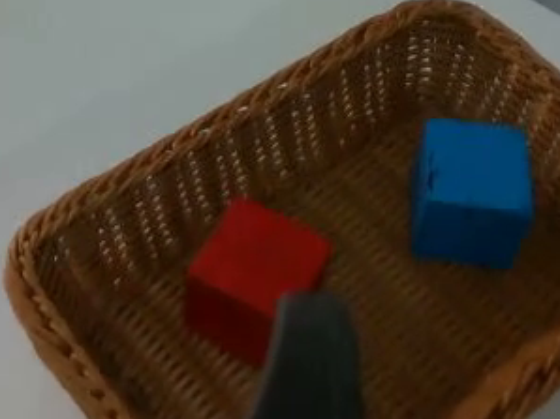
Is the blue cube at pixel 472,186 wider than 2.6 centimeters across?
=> Yes.
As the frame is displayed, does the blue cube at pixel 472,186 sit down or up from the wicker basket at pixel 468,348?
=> up
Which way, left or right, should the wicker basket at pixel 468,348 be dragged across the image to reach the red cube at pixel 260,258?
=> left
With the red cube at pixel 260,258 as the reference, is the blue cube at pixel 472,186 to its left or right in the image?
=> right
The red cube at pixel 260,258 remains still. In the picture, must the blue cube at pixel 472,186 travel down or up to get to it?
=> down
